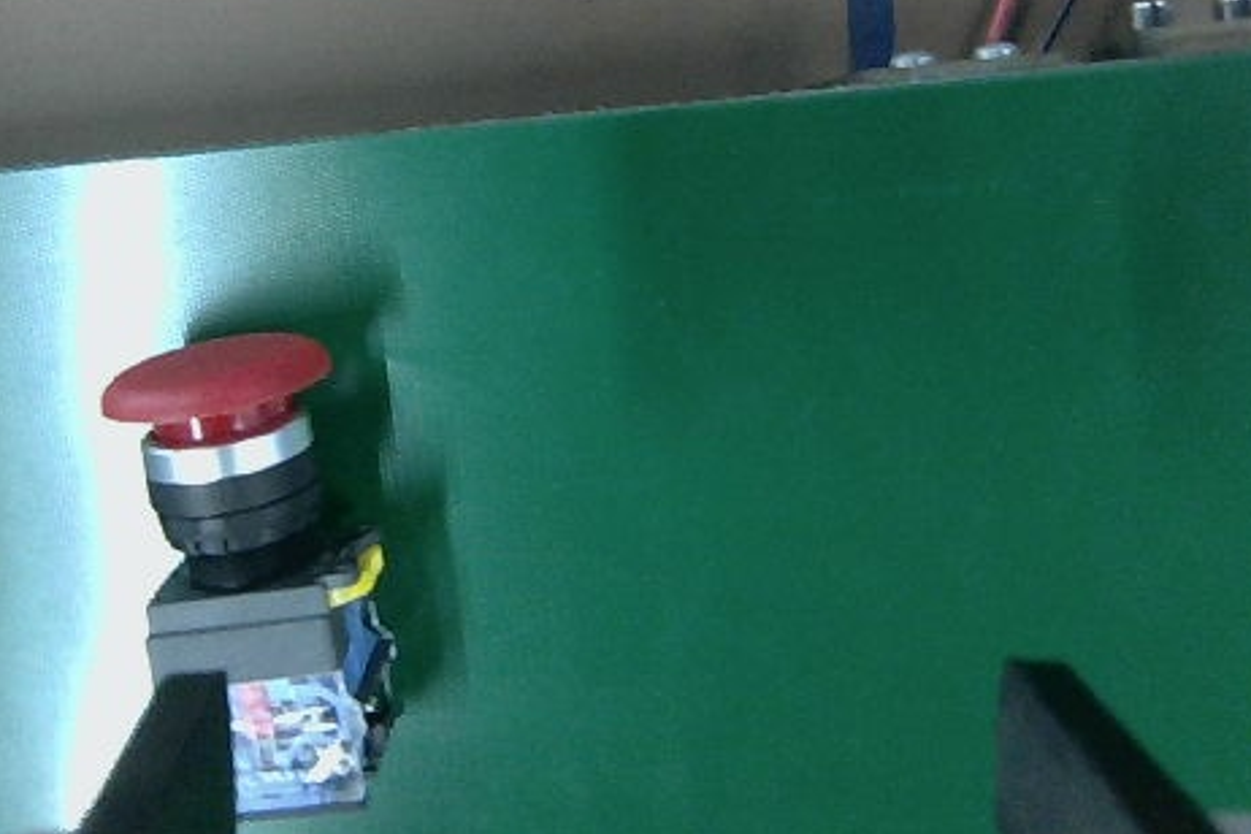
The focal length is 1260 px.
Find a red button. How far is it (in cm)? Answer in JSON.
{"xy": [212, 391], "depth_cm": 21.3}
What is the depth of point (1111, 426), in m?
0.221
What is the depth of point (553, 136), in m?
0.227
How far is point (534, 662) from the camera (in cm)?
23.5
